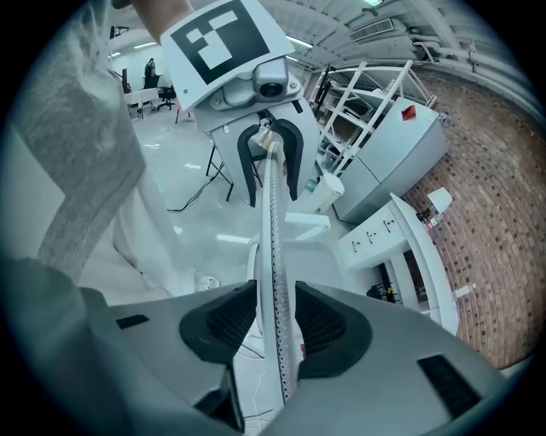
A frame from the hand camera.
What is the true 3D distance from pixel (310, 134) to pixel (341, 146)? 1952 millimetres
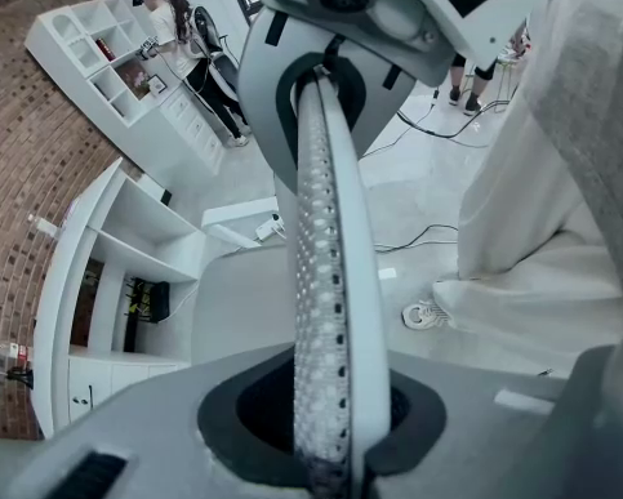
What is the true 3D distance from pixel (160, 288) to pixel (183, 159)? 1034 millimetres
